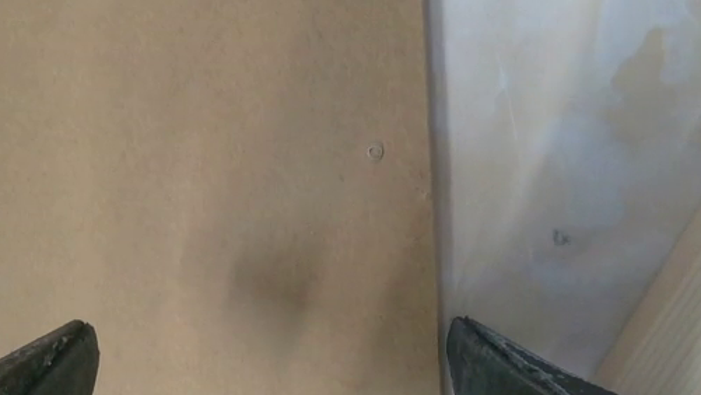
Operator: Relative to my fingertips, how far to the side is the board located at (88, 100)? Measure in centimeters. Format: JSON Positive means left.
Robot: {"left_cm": 5.7}
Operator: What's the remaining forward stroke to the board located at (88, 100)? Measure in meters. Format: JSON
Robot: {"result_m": 0.074}
